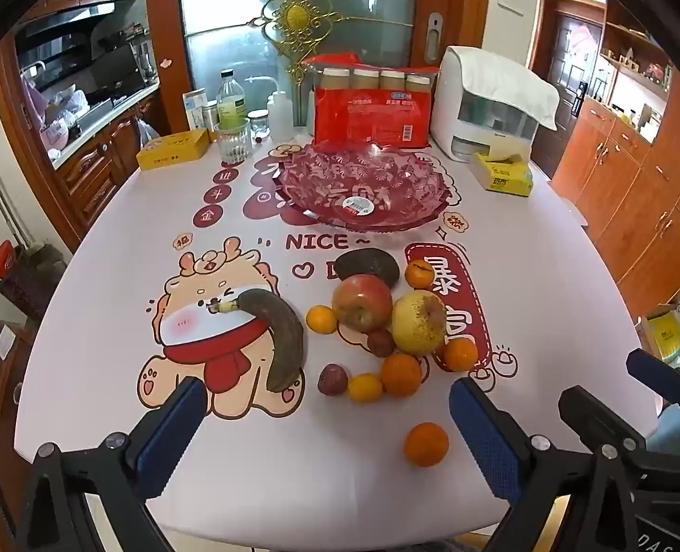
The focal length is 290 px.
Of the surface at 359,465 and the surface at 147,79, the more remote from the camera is the surface at 147,79.
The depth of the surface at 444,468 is 23.5 cm.
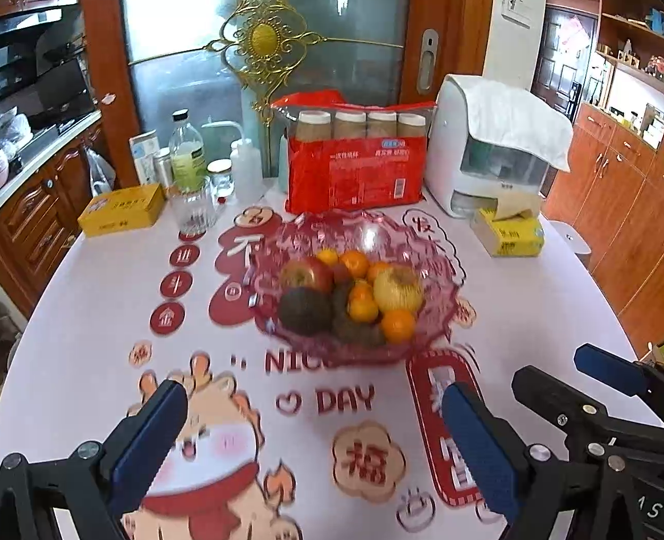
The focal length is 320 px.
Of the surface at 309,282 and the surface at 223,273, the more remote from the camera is the surface at 223,273.
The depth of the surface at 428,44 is 53.4 cm.
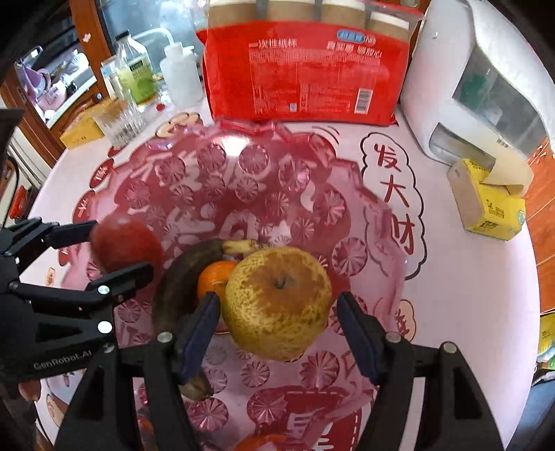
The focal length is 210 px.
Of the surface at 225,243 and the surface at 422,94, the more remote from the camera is the surface at 422,94.
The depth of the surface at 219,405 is 10.6 cm.
